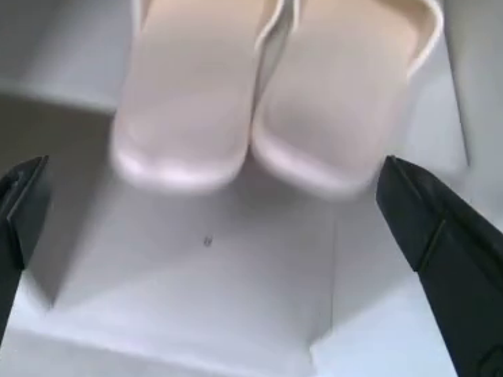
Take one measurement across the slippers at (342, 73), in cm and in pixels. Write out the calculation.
Actual size ≈ 8.0 cm
Endpoints: (284, 47), (407, 103)
Apparent size = √((407 - 284)² + (103 - 47)²) = 135 px
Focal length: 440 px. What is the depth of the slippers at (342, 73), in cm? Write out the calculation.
Distance from the camera = focal length · actual size / apparent size = 440 · 8.0 / 135 = 26.1 cm
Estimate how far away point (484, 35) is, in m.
0.267
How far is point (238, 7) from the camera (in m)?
0.271
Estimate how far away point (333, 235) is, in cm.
46.8
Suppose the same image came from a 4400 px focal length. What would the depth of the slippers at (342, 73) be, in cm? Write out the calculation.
Distance from the camera = focal length · actual size / apparent size = 4400 · 8.0 / 135 = 260.7 cm
